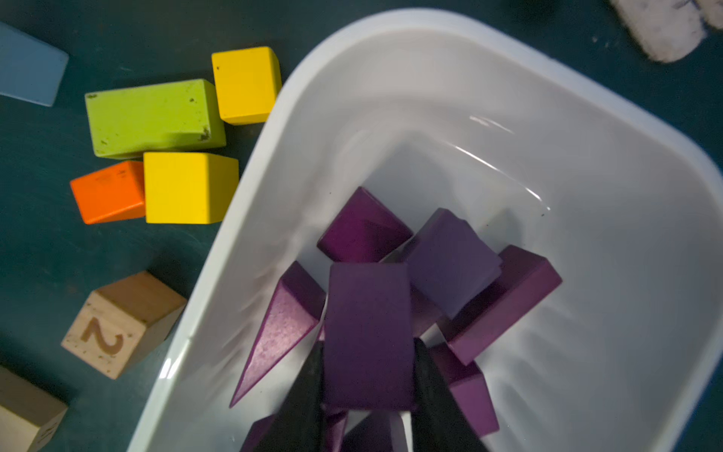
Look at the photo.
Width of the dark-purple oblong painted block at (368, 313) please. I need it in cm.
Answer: I'd estimate 3.0cm.
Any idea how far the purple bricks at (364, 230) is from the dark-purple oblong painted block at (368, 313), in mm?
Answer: Estimated: 41mm.
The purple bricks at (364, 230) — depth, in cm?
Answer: It's roughly 11.7cm from the lens.
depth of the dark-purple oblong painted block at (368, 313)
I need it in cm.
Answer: I'd estimate 8.4cm.
